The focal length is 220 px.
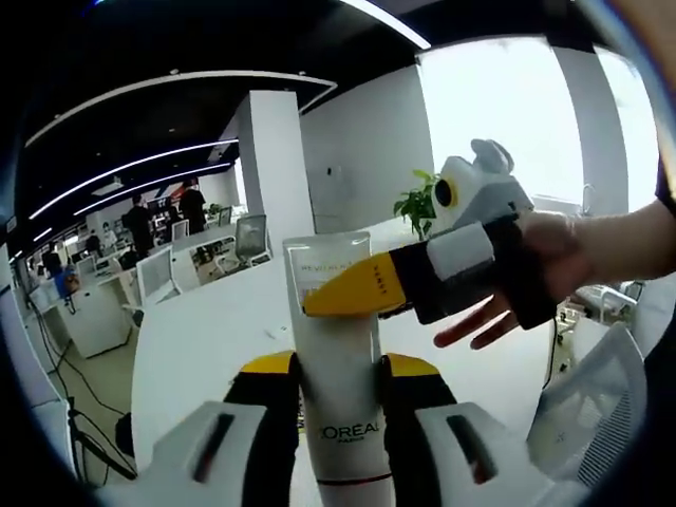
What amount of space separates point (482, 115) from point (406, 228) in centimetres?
170.5

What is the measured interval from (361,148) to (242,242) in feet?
6.635

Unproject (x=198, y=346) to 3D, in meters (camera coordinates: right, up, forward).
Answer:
(-0.398, -0.258, 0.480)

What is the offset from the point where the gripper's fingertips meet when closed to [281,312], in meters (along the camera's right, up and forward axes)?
(-0.179, -0.124, 0.506)

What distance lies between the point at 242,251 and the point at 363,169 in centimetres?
195.9

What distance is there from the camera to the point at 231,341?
1.664 feet

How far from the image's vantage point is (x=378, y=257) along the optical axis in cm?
10.6

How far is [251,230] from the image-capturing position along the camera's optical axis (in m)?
2.118

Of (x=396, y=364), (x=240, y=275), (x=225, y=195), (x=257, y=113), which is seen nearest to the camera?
(x=396, y=364)

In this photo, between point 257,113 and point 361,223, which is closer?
point 257,113

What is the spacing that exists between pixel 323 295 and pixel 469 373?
15.12 inches

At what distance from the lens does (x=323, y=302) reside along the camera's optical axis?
10.5 centimetres

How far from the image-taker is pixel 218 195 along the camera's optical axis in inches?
189.22

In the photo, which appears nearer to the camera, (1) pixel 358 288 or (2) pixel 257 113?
(1) pixel 358 288

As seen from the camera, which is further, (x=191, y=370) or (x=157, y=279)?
(x=157, y=279)

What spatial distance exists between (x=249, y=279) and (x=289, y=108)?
276.3cm

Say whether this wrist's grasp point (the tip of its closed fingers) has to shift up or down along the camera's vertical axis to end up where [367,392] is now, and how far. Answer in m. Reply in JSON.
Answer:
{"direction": "down", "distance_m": 0.020}

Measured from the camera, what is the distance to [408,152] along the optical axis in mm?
2434

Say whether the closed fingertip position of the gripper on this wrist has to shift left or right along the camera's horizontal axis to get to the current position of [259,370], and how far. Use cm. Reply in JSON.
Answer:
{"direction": "left", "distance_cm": 3.6}

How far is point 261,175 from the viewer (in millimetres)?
2580

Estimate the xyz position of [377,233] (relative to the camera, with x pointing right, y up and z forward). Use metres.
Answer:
(0.214, 0.118, 1.339)

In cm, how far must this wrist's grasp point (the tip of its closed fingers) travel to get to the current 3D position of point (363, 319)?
2.9

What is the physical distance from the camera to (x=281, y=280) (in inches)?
33.71

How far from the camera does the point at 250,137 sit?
2.460 m

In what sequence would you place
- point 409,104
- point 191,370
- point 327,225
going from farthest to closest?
point 327,225
point 409,104
point 191,370

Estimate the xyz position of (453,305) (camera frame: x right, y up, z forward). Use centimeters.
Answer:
(6.3, -2.9, 11.2)

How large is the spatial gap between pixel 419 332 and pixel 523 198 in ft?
1.359
